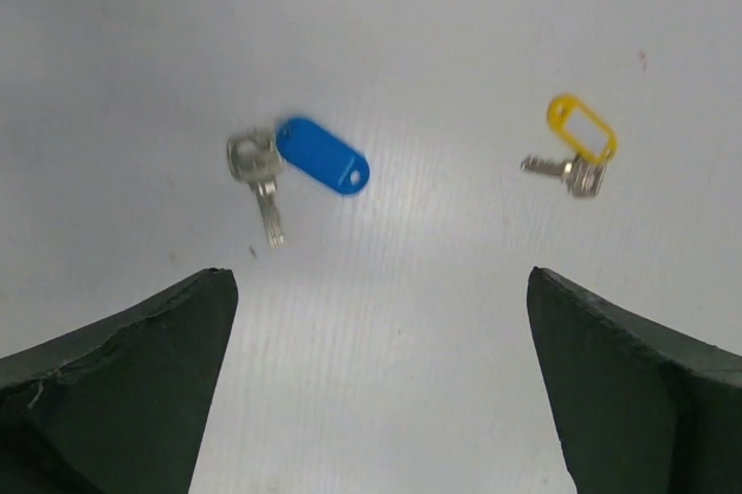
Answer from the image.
The longest visible dimension of the blue key at (315, 151) is 5 centimeters.
For the blue key at (315, 151), the width is 2 centimeters.
In reality, the yellow-tagged key at (576, 124) is 2 centimeters wide.
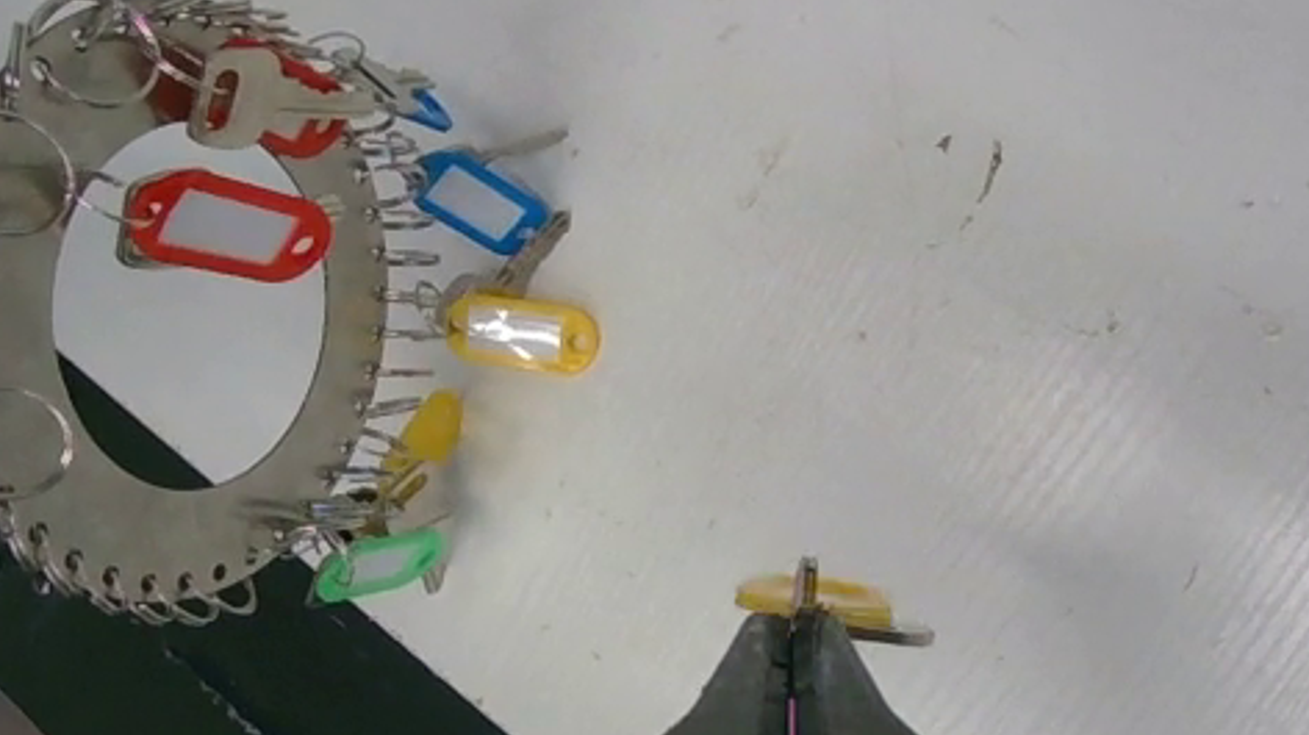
The longest visible dimension of the red tag at (226, 226) is 5 centimeters.
For the red tag at (226, 226), the width is 2 centimeters.
